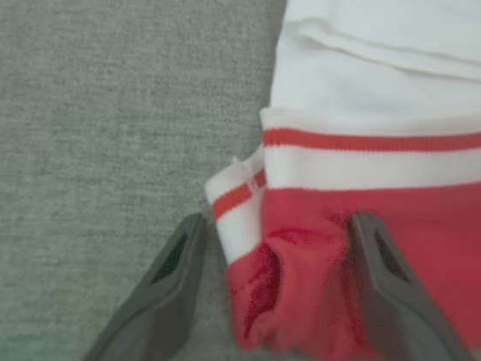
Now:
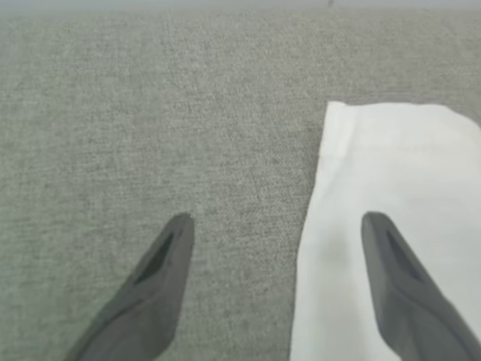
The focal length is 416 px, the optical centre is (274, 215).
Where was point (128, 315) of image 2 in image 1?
on the gripper
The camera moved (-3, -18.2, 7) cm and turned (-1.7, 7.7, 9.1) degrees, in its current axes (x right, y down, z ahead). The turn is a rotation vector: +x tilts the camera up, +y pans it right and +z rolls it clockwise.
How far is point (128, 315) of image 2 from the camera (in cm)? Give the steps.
In image 1: it moves with the camera, so can't triangulate
Estimated depth ≈ 7.3 cm
